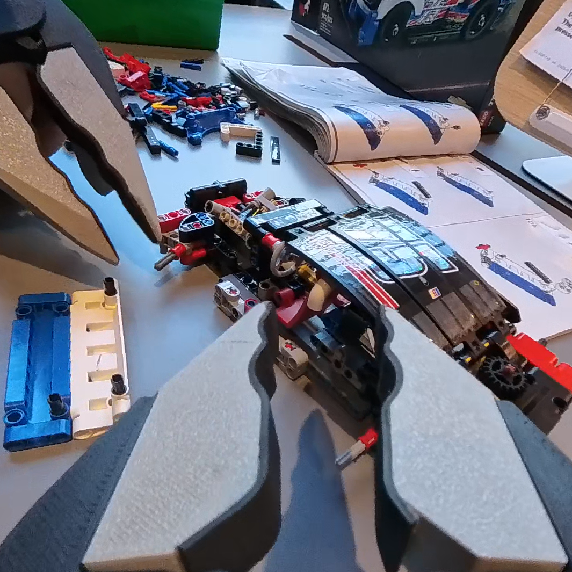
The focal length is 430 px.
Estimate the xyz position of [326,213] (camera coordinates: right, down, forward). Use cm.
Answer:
(2.6, -3.9, 26.3)

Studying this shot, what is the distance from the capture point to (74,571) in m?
0.059

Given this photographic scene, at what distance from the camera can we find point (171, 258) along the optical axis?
26.3 cm

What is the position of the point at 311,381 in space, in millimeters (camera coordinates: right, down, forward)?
(15, 53, 226)

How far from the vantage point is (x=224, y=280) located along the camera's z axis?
26.3cm

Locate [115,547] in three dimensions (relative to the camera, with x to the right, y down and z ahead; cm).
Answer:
(-2.5, 3.9, 6.2)

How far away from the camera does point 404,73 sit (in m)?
0.656

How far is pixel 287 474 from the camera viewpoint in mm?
183

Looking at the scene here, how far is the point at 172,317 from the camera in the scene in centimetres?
25.0

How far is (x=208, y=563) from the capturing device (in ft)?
0.199

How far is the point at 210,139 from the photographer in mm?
435

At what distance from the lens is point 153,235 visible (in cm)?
25.4
